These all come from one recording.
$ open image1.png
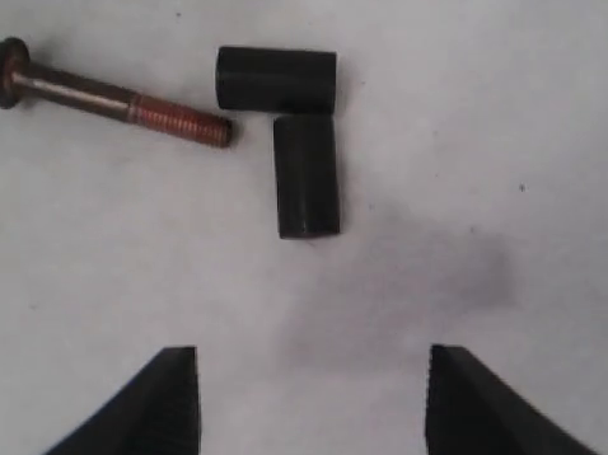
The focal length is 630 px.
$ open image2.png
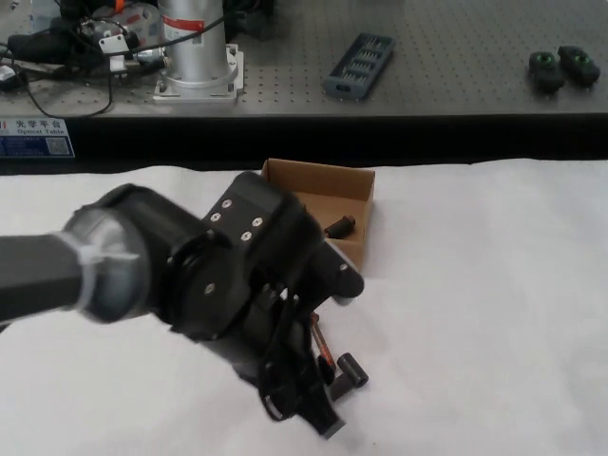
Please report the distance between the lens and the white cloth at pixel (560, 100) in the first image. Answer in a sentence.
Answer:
The distance between the camera and the white cloth at pixel (560, 100) in the first image comes out to 18.0 cm.
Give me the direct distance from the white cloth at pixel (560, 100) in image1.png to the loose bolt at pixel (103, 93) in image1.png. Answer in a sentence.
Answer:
The loose bolt at pixel (103, 93) in image1.png lies at a distance from the white cloth at pixel (560, 100) in image1.png of about 12.9 cm.
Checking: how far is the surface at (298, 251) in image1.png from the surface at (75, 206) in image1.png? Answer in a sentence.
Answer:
The distance of the surface at (298, 251) in image1.png from the surface at (75, 206) in image1.png is about 6.6 cm.
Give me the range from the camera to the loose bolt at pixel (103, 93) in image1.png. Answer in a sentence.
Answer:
The loose bolt at pixel (103, 93) in image1.png sits 17.8 cm from the camera.
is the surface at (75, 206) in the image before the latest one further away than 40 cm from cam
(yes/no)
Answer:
no
